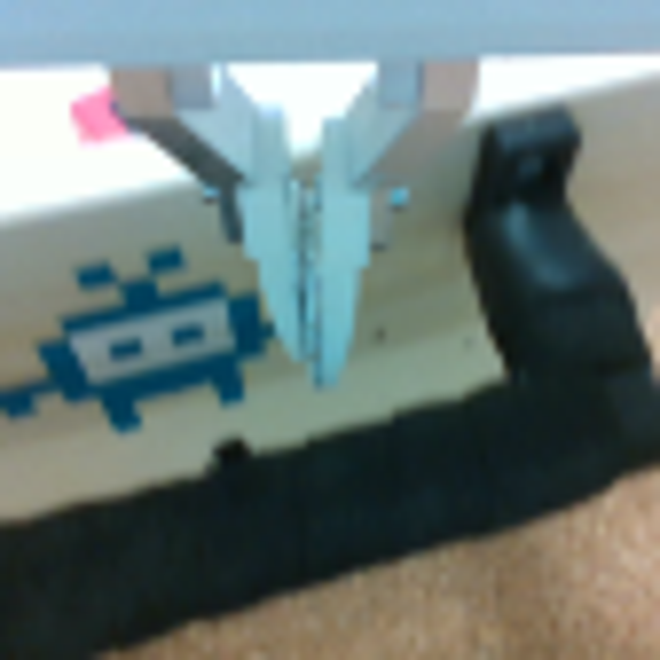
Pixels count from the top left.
Let me know the depth of the pink block. Measure in mm.
231 millimetres
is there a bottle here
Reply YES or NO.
NO
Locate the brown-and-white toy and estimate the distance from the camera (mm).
brown-and-white toy not found
How far apart are the surface at (153, 271) and the surface at (365, 271) in real space, point to point, in mm?
57 millimetres
